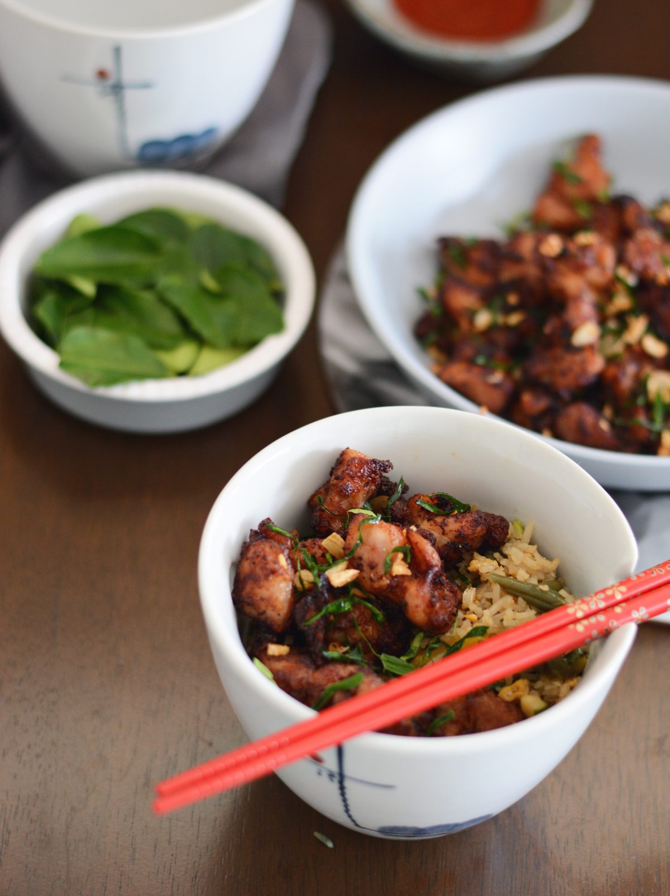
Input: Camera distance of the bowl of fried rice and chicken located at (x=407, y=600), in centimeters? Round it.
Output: 36
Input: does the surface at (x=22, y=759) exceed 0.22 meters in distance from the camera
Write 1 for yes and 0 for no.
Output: 1
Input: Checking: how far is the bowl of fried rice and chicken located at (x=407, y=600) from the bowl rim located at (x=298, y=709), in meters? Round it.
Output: 0.06
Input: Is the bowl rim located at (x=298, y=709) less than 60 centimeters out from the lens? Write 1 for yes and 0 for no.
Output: 1
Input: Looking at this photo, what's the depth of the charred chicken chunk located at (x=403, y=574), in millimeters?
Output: 357
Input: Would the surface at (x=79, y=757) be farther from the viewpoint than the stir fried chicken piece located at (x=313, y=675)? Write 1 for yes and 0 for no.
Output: 1
